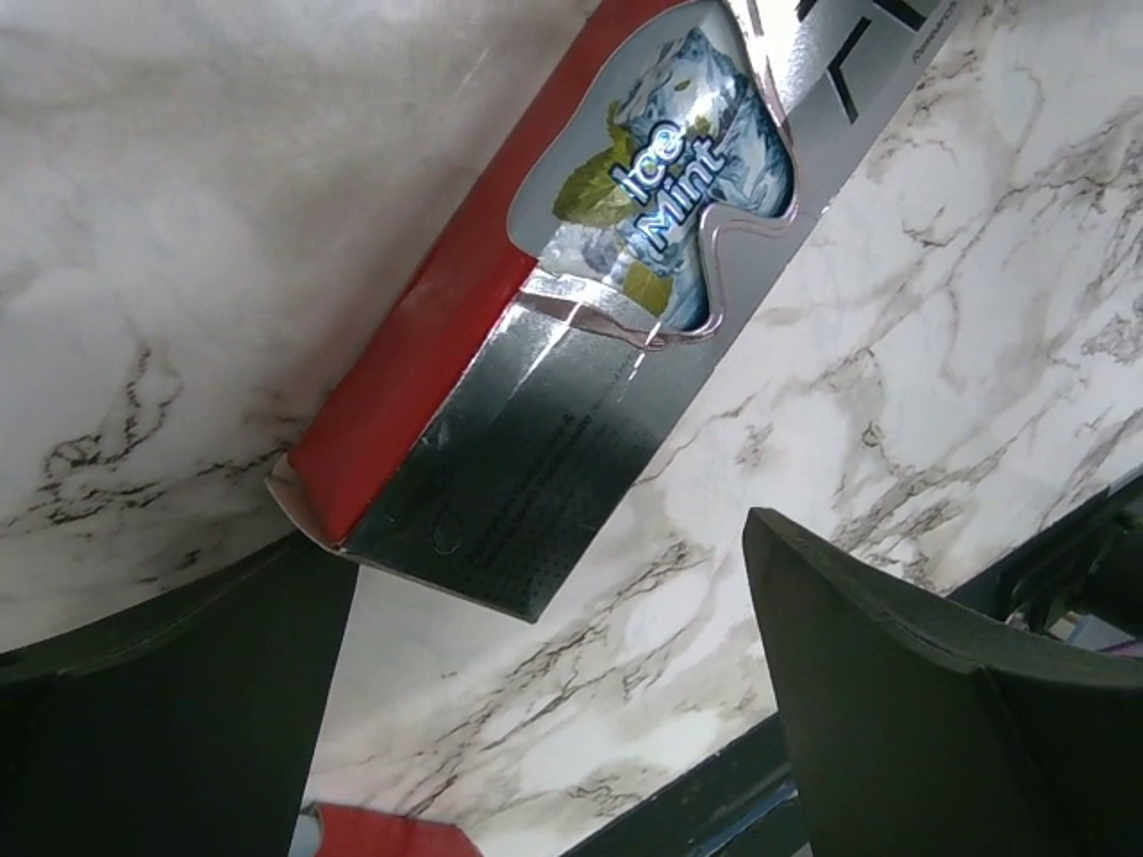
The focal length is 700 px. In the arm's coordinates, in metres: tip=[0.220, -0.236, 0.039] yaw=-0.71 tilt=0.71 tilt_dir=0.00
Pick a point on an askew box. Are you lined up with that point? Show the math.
Askew box: pixel (692, 134)
Spot straight below the gripper: (546, 525)
Error right in the image: about 0.019 m
Error up in the image: about 0.077 m
Image right, in the arm's axes = (cos(yaw), sin(yaw)) = (cos(-0.71), sin(-0.71)) = (0.758, -0.652)
Image up, in the arm's axes = (-sin(yaw), cos(yaw)) = (0.652, 0.758)
Move = error right * image right + error up * image up = 0.019 * (0.758, -0.652) + 0.077 * (0.652, 0.758) = (0.065, 0.046) m
New position = tip + move = (0.220, -0.236) + (0.065, 0.046) = (0.285, -0.190) m
Distance to move = sqrt(0.065^2 + 0.046^2) = 0.080 m
Lined up (within 0.02 m)? 0.080 >= 0.02, so no
